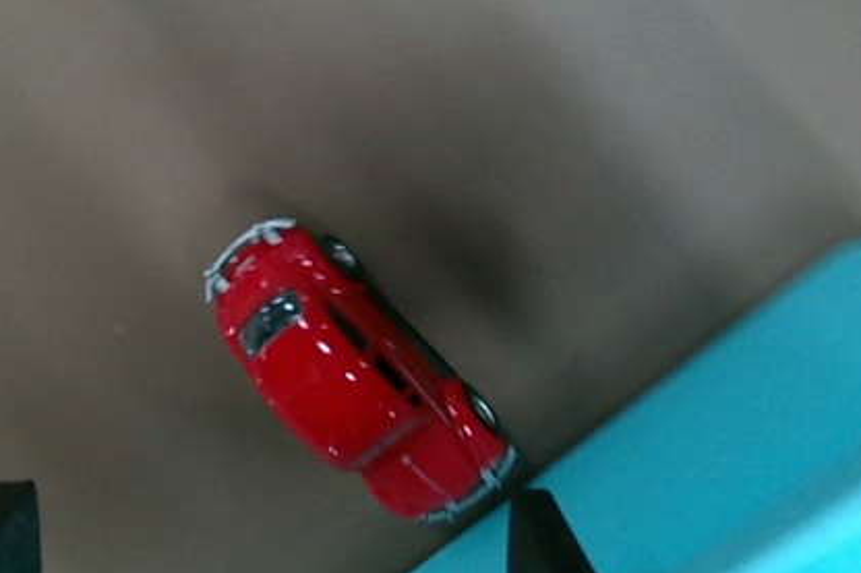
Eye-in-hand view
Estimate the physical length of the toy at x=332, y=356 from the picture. 106 mm.
